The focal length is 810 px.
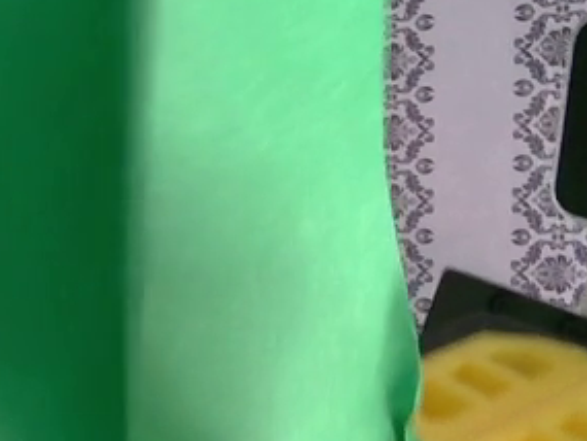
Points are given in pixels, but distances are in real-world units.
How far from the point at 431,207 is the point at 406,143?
5.9cm

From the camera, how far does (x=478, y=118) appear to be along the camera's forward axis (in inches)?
27.86

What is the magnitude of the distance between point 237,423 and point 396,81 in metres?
0.657

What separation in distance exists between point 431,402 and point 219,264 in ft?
0.143

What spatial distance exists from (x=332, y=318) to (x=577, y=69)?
0.090 m

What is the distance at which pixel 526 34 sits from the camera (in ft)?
2.271

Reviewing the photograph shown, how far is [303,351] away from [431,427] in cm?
2.7

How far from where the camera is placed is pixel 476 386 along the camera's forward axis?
120 millimetres

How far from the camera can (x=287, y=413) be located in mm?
91

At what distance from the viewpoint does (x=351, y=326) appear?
9.3cm

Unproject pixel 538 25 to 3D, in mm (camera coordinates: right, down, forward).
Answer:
(191, -153, 689)

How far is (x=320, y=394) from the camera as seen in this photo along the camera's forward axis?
0.092 m

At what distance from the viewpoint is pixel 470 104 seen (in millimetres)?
709

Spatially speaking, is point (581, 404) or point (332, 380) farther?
point (581, 404)

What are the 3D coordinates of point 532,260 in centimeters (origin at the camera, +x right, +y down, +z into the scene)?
(19.4, 3.4, 70.4)

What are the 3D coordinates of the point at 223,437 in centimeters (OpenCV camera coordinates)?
(-0.8, 2.4, 8.9)

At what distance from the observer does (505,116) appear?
2.302 feet

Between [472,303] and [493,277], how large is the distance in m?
0.587

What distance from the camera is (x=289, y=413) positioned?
91mm
